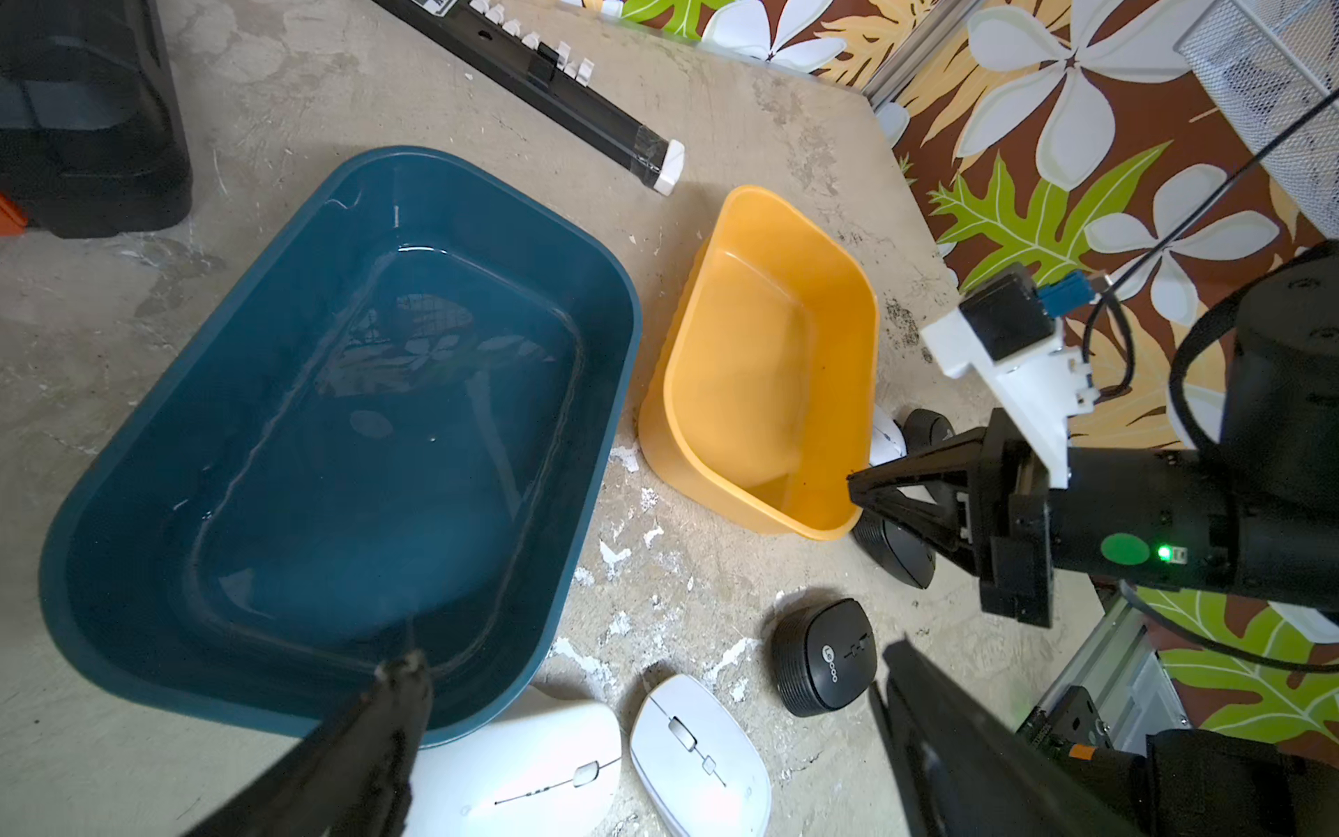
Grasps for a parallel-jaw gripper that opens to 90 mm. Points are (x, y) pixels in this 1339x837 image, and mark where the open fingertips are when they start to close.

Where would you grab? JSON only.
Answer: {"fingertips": [[805, 588], [836, 718]]}

